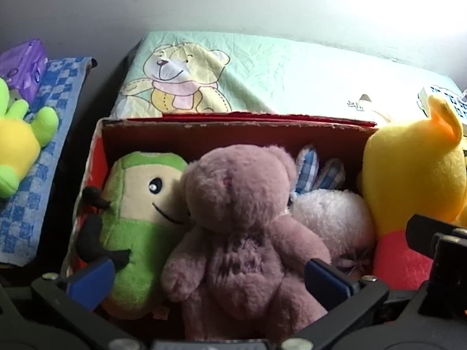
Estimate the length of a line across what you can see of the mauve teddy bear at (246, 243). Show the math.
Actual size ≈ 8.7 cm
Edge pixels: (181, 241), (325, 246)
Size in the image = √((325 - 181)² + (246 - 241)²) = 144 px
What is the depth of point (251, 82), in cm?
45.8
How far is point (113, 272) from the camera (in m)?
0.13
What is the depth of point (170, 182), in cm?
20.7
